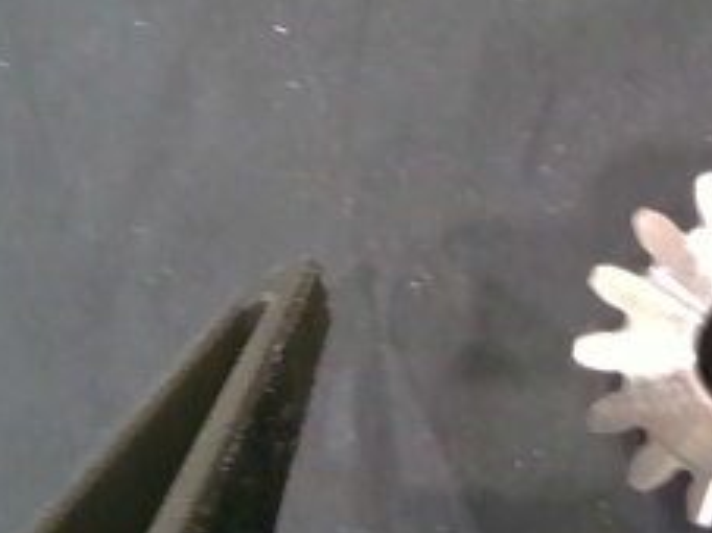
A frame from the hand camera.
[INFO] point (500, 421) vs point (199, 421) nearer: point (199, 421)
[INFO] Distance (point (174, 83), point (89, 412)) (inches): 1.9
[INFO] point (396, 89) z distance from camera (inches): 5.7
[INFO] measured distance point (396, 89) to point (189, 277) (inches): 1.6
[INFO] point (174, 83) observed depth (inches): 6.1
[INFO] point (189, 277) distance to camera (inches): 6.1
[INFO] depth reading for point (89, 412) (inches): 6.3
